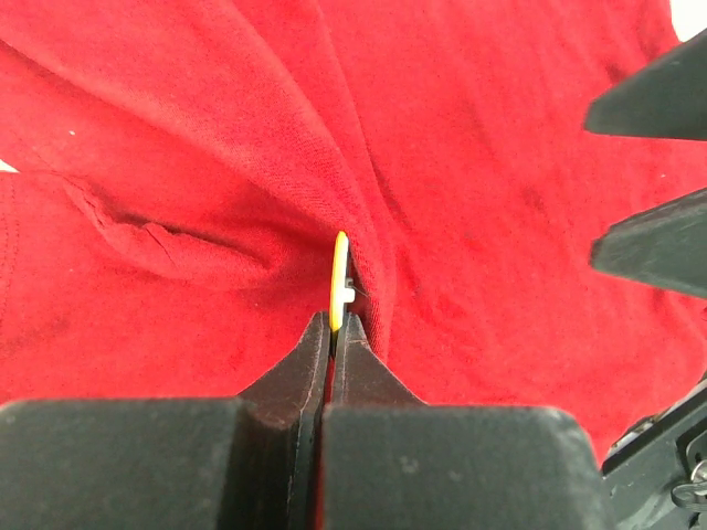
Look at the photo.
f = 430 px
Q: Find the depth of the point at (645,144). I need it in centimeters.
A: about 28.4 cm
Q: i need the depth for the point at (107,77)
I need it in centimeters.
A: about 15.5 cm
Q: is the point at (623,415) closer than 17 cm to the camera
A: no
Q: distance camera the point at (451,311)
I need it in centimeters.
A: about 25.3 cm
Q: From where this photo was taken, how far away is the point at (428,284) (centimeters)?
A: about 24.6 cm
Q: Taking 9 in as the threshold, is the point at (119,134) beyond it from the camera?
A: no
